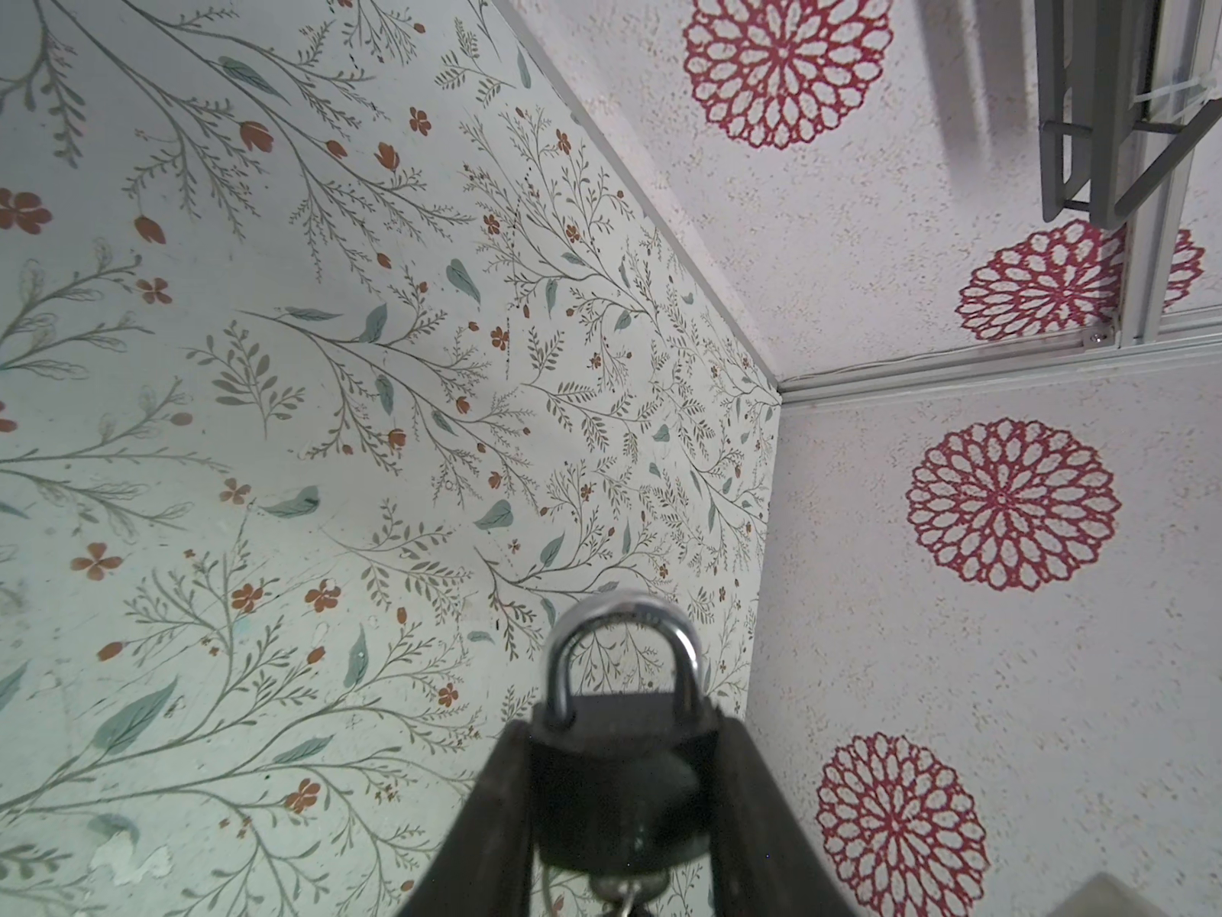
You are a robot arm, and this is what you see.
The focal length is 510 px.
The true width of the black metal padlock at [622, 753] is 3.0 centimeters.
